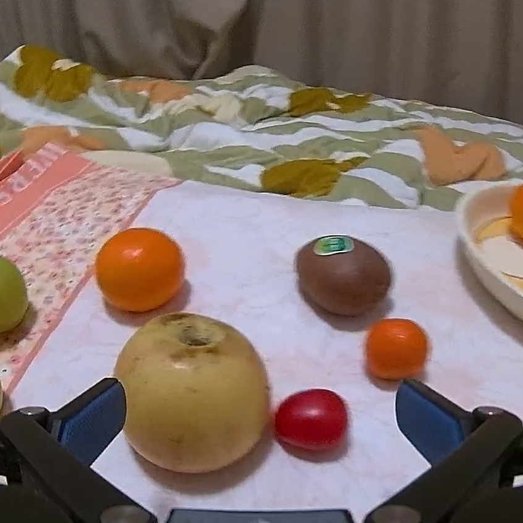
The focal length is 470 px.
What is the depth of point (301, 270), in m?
0.281
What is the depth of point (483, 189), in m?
0.348
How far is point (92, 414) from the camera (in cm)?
10.6
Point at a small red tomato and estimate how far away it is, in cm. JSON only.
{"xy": [312, 420], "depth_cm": 19.8}
